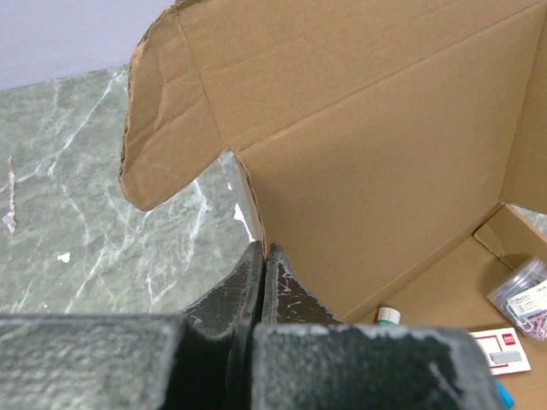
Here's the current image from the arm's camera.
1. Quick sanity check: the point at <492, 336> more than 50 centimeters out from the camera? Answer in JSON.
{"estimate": false}
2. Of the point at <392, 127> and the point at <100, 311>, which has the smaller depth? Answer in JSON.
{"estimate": "point at <392, 127>"}
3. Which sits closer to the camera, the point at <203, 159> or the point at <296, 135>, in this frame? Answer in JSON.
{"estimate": "point at <203, 159>"}
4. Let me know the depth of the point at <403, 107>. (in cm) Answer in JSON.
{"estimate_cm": 20.9}
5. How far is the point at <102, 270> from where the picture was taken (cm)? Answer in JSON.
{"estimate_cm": 37.0}
